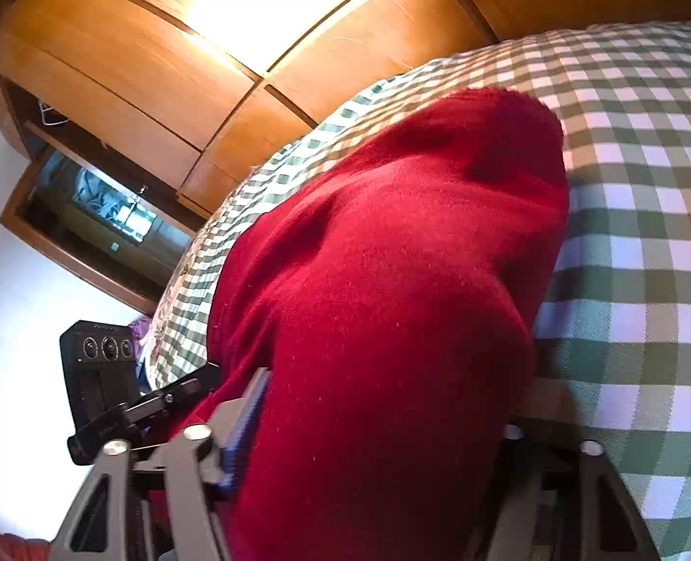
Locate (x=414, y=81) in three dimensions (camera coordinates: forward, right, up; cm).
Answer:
(27.6, 7.4, 22.1)

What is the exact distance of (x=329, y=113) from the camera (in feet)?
1.60

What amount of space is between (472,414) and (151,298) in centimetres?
316.7

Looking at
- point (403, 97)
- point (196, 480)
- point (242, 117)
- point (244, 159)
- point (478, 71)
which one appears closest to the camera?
point (196, 480)

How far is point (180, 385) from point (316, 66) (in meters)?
0.48

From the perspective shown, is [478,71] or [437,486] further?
[478,71]

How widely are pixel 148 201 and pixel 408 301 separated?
5.304 feet

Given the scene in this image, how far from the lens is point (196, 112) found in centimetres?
64.9

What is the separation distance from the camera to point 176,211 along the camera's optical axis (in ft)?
4.36

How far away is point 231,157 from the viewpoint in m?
0.75

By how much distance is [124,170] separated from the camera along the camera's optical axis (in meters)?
1.08

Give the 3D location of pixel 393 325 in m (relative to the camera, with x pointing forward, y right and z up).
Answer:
(0.060, 0.010, -0.009)

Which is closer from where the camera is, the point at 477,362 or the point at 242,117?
the point at 477,362

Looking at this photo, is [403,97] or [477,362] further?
[403,97]

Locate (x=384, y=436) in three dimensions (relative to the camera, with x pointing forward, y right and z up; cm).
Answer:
(5.4, 0.8, -3.1)

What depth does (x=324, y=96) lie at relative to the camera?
17.97 inches

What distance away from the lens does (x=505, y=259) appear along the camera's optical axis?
0.235 ft

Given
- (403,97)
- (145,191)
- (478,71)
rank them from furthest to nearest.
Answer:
(145,191)
(403,97)
(478,71)

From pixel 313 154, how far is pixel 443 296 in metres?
0.32

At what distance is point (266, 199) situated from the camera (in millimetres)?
375

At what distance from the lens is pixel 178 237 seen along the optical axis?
2509 millimetres

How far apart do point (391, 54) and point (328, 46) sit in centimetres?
9.8
